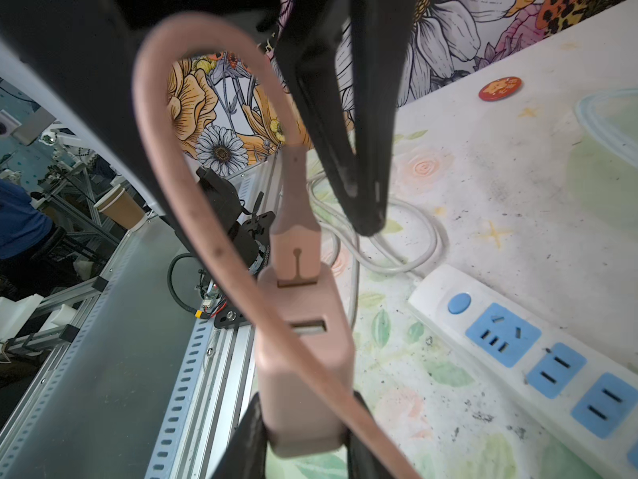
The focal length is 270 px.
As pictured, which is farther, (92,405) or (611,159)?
(92,405)

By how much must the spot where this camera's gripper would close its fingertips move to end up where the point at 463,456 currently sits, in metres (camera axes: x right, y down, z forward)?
(0.107, 0.087, 0.094)

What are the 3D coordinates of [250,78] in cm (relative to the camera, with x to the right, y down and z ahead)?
(-13.7, -29.2, 53.3)

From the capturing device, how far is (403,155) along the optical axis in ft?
1.36

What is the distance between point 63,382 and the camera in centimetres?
46.4

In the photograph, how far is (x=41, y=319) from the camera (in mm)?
680

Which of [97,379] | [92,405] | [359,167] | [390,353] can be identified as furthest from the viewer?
[97,379]

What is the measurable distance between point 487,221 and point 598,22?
0.35 metres

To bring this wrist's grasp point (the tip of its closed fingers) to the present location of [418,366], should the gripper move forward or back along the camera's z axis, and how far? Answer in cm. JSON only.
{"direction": "forward", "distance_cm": 14.1}

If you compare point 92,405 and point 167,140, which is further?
point 92,405

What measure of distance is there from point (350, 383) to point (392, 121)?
6.5 centimetres

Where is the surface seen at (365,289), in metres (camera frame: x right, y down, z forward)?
(0.051, 0.054, 0.303)

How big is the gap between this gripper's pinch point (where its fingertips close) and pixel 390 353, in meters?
0.18

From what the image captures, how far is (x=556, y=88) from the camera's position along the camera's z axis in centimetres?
36.3

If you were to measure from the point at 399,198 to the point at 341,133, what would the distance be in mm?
283

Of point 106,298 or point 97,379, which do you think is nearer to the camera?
point 97,379

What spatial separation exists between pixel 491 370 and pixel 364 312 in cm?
12.2

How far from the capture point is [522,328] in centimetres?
19.4

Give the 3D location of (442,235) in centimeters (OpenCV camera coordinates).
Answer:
(13.5, -0.3, 30.2)

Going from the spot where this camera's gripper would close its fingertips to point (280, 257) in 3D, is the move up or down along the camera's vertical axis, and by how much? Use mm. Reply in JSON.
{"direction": "up", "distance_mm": 50}

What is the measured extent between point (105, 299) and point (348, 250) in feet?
1.92

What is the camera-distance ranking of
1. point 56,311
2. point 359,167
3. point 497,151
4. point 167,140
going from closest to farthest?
point 167,140 < point 359,167 < point 497,151 < point 56,311

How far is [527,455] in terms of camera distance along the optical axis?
174 millimetres

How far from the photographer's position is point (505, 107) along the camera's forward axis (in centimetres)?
38.2

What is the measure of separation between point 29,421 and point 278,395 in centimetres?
68.5

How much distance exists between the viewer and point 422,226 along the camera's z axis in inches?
12.66

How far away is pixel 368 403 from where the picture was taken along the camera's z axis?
0.23 m
